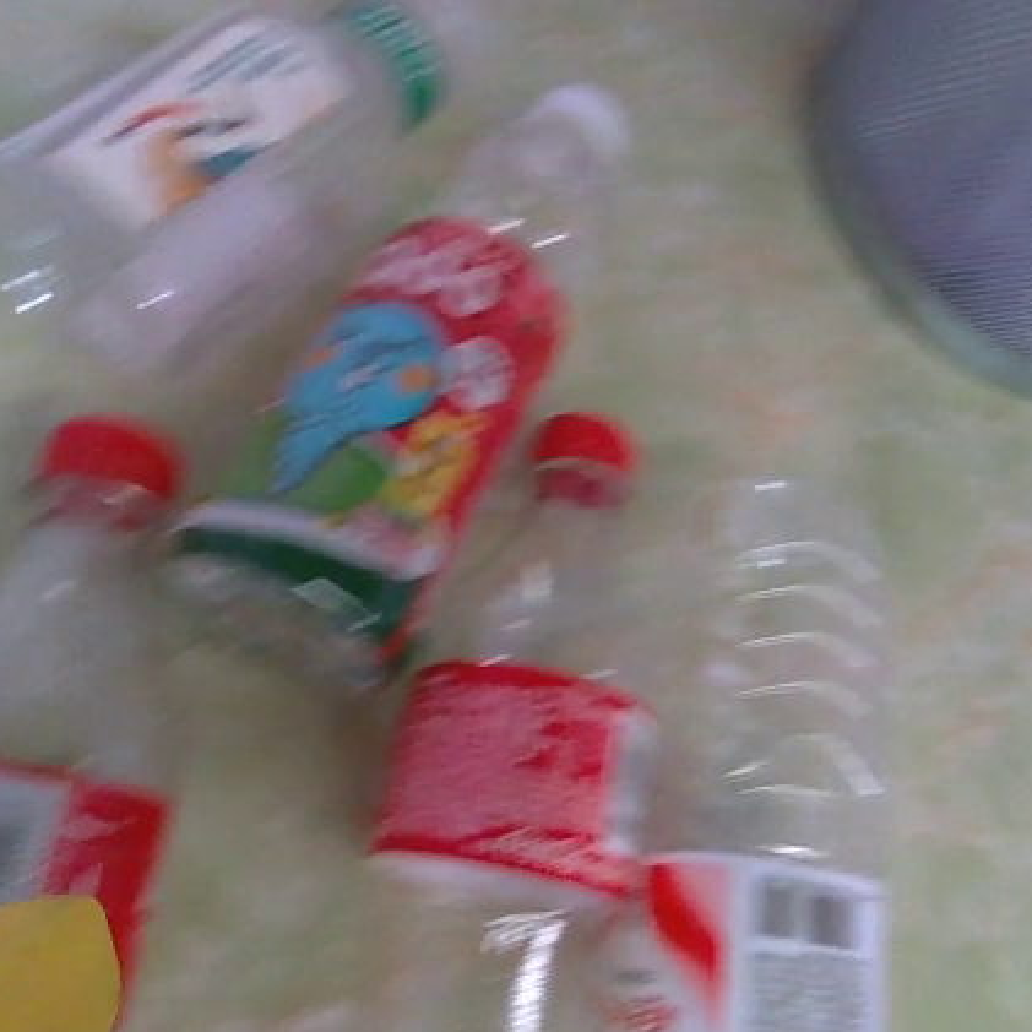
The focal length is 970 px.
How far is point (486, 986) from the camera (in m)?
0.250
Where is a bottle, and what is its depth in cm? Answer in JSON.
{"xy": [314, 562], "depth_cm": 20.7}
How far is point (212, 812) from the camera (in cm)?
23.9
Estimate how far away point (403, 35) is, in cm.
28.4
